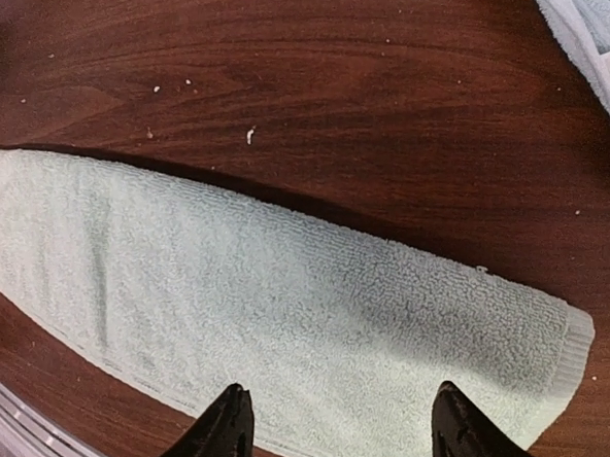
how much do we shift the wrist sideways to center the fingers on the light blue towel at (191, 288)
Looks like 0.073 m left.
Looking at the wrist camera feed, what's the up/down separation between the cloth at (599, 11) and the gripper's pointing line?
Around 0.128 m up, I think.
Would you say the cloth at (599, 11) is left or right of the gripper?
Confirmed: right.
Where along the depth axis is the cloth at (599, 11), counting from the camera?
Approximately 0.106 m.
